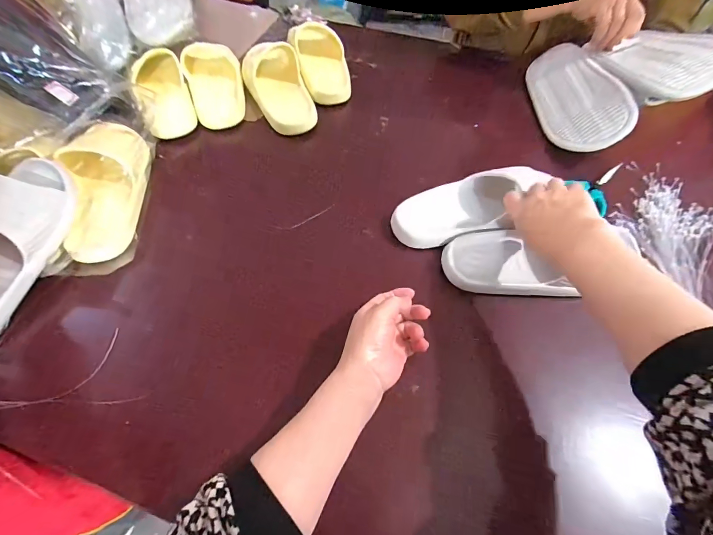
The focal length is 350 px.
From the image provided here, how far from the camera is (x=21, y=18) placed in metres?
0.547

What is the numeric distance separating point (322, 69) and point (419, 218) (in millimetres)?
414

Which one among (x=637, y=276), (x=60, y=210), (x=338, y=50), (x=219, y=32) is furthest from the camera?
(x=219, y=32)

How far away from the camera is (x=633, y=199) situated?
0.559m

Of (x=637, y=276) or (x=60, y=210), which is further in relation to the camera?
(x=60, y=210)

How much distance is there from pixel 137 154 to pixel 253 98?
242mm

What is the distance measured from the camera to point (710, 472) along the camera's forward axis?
21.2 cm

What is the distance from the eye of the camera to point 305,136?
25.71 inches

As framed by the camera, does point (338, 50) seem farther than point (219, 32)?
No

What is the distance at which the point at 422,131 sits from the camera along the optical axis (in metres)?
0.649

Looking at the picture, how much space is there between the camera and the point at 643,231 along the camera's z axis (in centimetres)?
52.2

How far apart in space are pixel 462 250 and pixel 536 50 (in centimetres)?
62.2

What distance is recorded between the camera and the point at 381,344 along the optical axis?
34.6 centimetres

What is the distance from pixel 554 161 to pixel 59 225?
2.451 ft

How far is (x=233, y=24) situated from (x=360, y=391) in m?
1.502

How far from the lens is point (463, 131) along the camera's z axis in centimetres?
65.5

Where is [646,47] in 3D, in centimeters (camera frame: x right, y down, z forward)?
(45.4, -34.3, 57.9)

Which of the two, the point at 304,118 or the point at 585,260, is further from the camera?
the point at 304,118

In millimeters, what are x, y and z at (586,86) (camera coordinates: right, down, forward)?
(387, -305, 619)

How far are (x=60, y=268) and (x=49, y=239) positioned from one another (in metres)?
0.041

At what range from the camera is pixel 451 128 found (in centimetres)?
65.6

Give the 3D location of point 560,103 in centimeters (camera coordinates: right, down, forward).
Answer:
(35.6, -28.6, 63.7)

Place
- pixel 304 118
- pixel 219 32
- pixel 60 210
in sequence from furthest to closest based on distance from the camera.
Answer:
1. pixel 219 32
2. pixel 304 118
3. pixel 60 210
